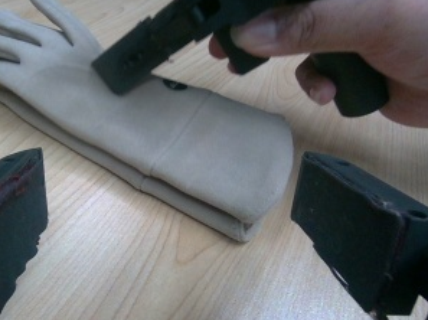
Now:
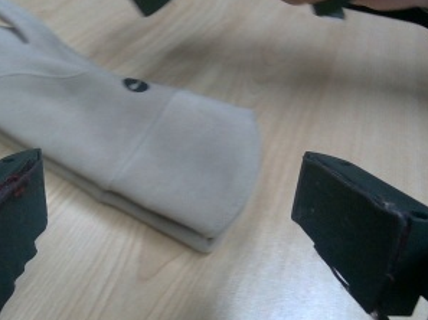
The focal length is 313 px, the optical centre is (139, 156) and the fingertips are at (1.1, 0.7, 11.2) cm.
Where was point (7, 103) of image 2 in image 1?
[52, 92]
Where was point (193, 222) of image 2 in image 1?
[232, 207]
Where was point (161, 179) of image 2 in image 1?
[200, 167]
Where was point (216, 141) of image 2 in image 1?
[251, 137]
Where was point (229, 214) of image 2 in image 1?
[268, 200]
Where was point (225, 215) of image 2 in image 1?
[263, 201]
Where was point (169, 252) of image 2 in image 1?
[205, 241]
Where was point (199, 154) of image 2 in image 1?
[235, 148]
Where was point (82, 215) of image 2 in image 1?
[120, 201]
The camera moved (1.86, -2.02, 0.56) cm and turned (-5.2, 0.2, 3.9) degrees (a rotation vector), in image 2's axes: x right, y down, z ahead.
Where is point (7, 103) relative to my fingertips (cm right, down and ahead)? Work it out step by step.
Same point in image 1: (52, 92)
Lens distortion: small
Corrected for the turn = (52, 92) rotated by (5.2, -0.2, -3.9) degrees = (44, 68)
Parallax in x = 44 - 7 = 37 px
Pixels from centre = 44 - 139 = -95 px
Depth = (focal length * move right - pixels from centre * move ahead) / parallax = (313 * 1.86 - (-95) * 0.56) / 37 = (582.18 - (-53.2)) / 37 = 635.38 / 37 = 17.2 cm
Right of the camera = (x - centre x) * depth / focal length = (7 - 139) * 17.2 / 313 = -7.3 cm
Down from the camera = (y - centre y) * depth / focal length = (103 - 156) * 17.2 / 313 = -2.9 cm
Offset = (right, down, depth) - fingertips = (-7.3, -2.9, 17.2) - (1.1, 0.7, 11.2) = (-8.4, -3.6, 6.0) cm
Between the fingers? no
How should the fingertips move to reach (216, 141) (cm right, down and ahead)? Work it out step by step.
Same point in image 1: (251, 137)
Lens distortion: small
Corrected for the turn = (251, 137) rotated by (5.2, -0.2, -3.9) degrees = (248, 101)
Parallax in y = 101 - 141 = -40 px
Pixels from centre = 101 - 156 = -55 px
Depth = (focal length * move down - pixels from centre * move ahead) / parallax = (313 * (-2.02) - (-55) * 0.56) / (-40) = (-632.26 - (-30.8)) / (-40) = -601.46 / (-40) = 15.0 cm
Right of the camera = (x - centre x) * depth / focal length = (216 - 139) * 15.0 / 313 = 3.7 cm
Down from the camera = (y - centre y) * depth / focal length = (141 - 156) * 15.0 / 313 = -0.7 cm
Offset = (right, down, depth) - fingertips = (3.7, -0.7, 15.0) - (1.1, 0.7, 11.2) = (2.6, -1.4, 3.8) cm
Between the fingers? no
